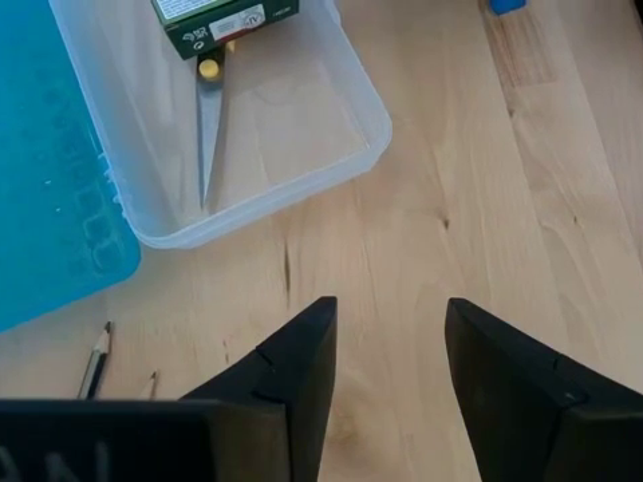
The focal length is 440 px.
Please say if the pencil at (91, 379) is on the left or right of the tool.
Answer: Left.
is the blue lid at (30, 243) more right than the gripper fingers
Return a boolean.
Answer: False
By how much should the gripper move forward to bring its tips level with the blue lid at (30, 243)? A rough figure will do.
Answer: 12 cm.
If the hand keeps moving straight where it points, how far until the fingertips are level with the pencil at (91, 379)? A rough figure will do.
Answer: 8 cm.
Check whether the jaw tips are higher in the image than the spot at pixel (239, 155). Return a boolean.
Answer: False.
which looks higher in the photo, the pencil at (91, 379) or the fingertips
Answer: The fingertips.
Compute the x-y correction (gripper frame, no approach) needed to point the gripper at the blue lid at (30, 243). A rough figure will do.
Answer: 18 cm to the left, then 2 cm down.
